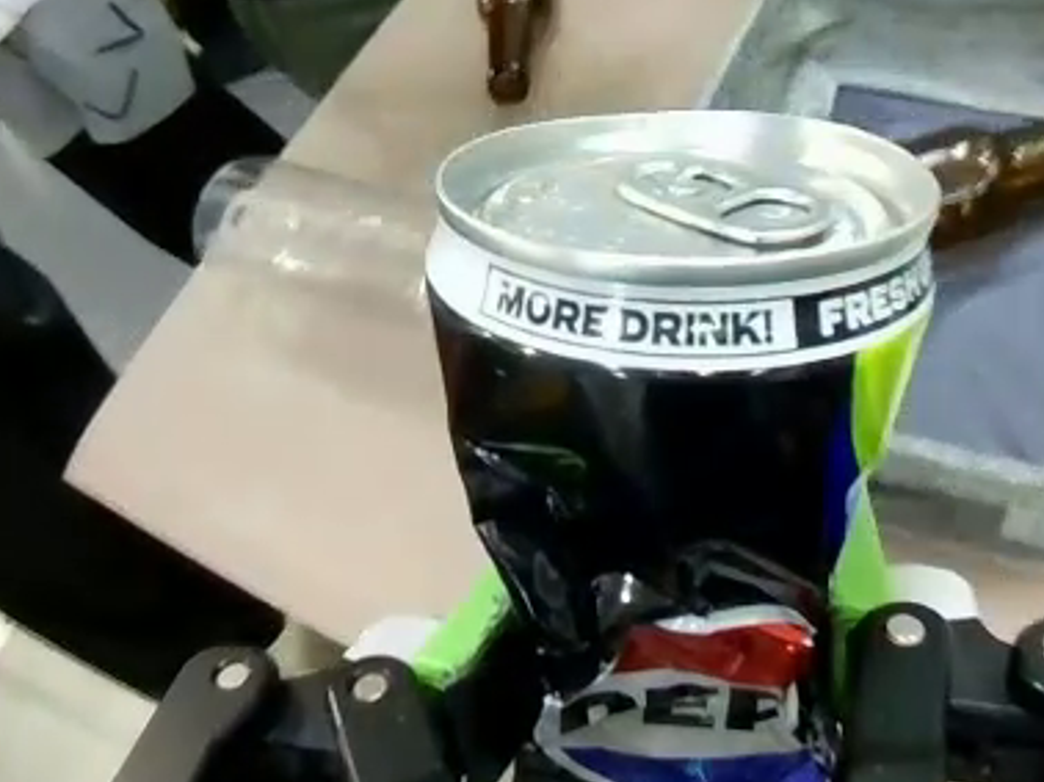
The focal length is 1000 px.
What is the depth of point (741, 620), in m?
0.107
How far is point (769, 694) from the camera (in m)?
0.107
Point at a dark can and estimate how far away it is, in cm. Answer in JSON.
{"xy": [683, 297], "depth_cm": 9.4}
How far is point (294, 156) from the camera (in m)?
0.688
